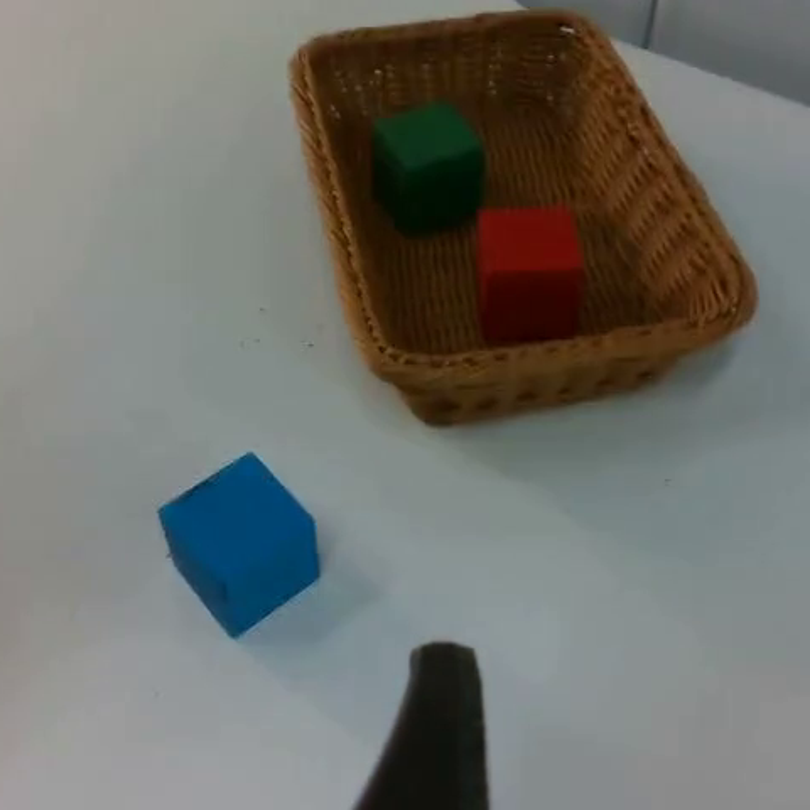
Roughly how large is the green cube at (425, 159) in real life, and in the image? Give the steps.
Actual size ≈ 6.8 cm
Edges: (413, 110), (442, 228)
Apparent size = √((442 - 413)² + (228 - 110)²) = 122 px
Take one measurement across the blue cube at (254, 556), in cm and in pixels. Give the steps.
Actual size ≈ 6.5 cm
Edges: (201, 482), (286, 600)
Apparent size = √((286 - 201)² + (600 - 482)²) = 145 px
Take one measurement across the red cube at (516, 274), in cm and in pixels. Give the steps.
Actual size ≈ 5.1 cm
Edges: (480, 275), (583, 273)
Apparent size = √((583 - 480)² + (275 - 273)²) = 103 px
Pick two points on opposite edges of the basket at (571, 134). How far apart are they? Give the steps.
Actual size ≈ 19.3 cm
Edges: (332, 249), (679, 160)
Apparent size = √((679 - 332)² + (249 - 160)²) = 358 px
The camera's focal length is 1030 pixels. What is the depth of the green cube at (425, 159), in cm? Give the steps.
Depth = focal length · actual size / apparent size = 1030 · 6.8 / 122 = 57.4 cm
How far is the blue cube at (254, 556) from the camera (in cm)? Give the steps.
Depth = focal length · actual size / apparent size = 1030 · 6.5 / 145 = 46.2 cm
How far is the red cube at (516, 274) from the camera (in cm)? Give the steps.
Depth = focal length · actual size / apparent size = 1030 · 5.1 / 103 = 51.0 cm
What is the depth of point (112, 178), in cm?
65.5
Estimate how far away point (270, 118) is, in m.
0.692
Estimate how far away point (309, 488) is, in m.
0.504
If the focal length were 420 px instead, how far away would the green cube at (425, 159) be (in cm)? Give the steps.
Depth = focal length · actual size / apparent size = 420 · 6.8 / 122 = 23.4 cm
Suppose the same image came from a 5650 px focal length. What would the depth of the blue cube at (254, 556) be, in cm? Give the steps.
Depth = focal length · actual size / apparent size = 5650 · 6.5 / 145 = 253.3 cm
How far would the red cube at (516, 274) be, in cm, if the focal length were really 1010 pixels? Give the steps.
Depth = focal length · actual size / apparent size = 1010 · 5.1 / 103 = 50.0 cm
